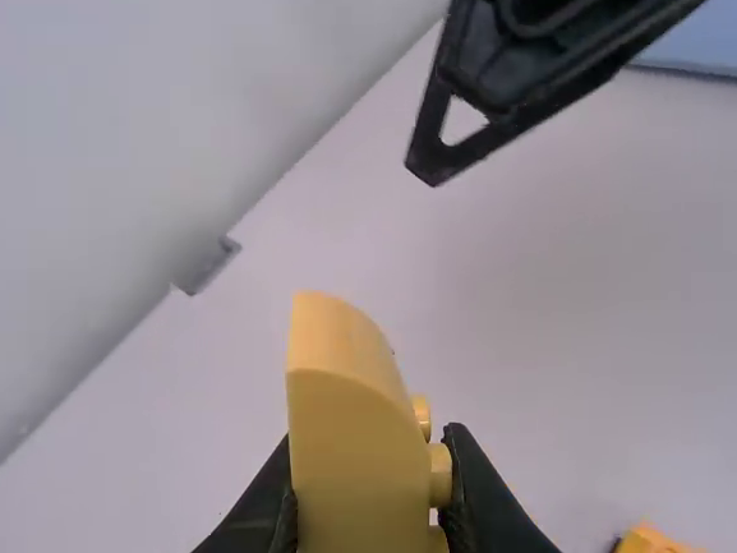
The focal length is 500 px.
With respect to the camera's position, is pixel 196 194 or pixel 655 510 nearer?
pixel 655 510

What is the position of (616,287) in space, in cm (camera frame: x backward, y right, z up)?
(-33.0, 16.4, -0.8)

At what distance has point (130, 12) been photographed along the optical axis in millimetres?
377

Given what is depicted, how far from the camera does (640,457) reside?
0.883 ft

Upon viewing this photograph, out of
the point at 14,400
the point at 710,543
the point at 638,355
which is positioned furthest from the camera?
the point at 14,400

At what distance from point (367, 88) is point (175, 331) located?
0.354m

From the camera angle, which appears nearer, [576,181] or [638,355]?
[638,355]

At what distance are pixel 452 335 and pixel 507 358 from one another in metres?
0.041

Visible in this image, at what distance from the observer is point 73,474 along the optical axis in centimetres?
37.6

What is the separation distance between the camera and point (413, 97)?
524mm

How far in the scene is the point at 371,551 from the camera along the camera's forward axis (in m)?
0.068

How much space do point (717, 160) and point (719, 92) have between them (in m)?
0.078

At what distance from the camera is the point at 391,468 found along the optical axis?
0.065 m

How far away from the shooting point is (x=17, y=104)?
0.347 meters

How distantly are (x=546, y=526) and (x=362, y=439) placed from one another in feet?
0.814

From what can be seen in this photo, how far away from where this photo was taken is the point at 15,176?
1.188ft

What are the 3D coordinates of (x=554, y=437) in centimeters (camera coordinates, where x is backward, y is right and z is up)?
(-28.8, 10.8, -9.3)

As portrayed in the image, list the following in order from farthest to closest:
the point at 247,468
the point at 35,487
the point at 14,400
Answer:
the point at 14,400 > the point at 35,487 > the point at 247,468

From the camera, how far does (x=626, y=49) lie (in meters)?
0.161

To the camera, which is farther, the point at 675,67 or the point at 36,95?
the point at 675,67

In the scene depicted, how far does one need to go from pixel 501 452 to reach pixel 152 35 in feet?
1.321

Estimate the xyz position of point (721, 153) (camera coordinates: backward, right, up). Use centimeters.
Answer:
(-36.6, 26.0, 9.1)

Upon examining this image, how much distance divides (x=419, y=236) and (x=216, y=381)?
197 millimetres
